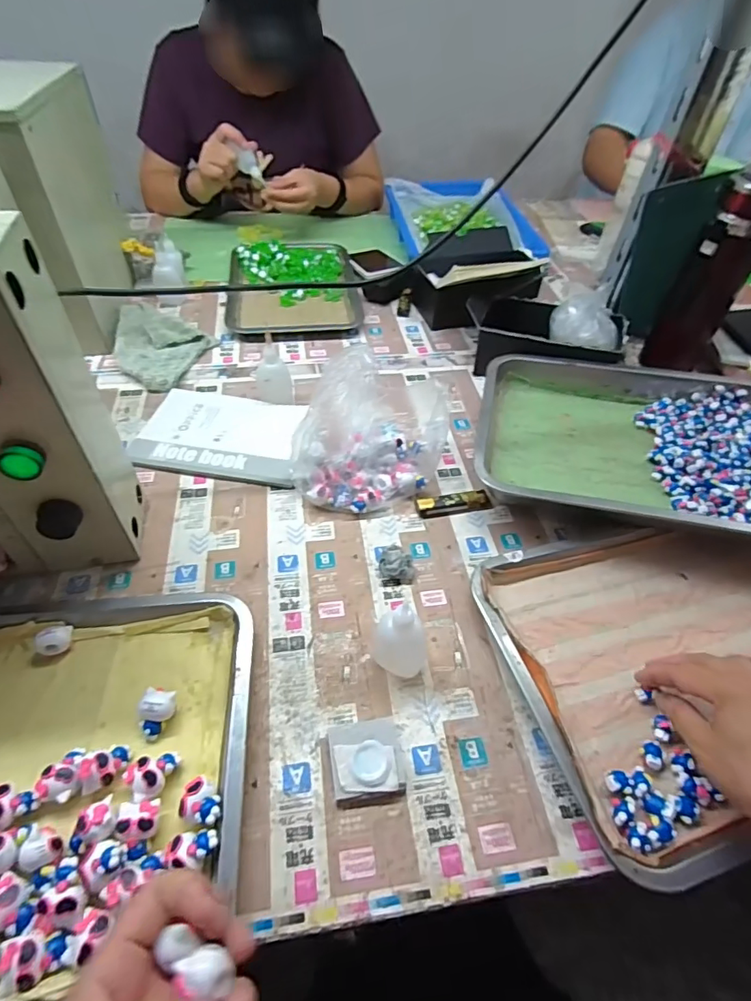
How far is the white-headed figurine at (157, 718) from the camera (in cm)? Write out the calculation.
Endpoints: (151, 687), (151, 742)
Real size ~ 4.1 cm
Apparent size = 742 - 687 = 55 px
Focal length ~ 500 px
Distance from the camera = focal length * real size / apparent size = 500 * 4.1 / 55 = 37.3 cm
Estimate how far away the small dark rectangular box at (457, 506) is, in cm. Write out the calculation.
Endpoints: (415, 509), (489, 500)
Real size ~ 8.0 cm
Apparent size = sqrt((489 - 415)**2 + (509 - 500)**2) = 75 px
Distance from the camera = focal length * real size / apparent size = 500 * 8.0 / 75 = 53.3 cm
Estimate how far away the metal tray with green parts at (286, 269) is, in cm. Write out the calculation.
Endpoints: (226, 298), (361, 299)
Real size ~ 22.8 cm
Apparent size = sqrt((361 - 226)**2 + (299 - 298)**2) = 135 px
Distance from the camera = focal length * real size / apparent size = 500 * 22.8 / 135 = 84.4 cm
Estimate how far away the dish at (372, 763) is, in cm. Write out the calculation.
Endpoints: (372, 739), (372, 787)
Real size ~ 3.4 cm
Apparent size = 787 - 739 = 48 px
Distance from the camera = focal length * real size / apparent size = 500 * 3.4 / 48 = 35.4 cm
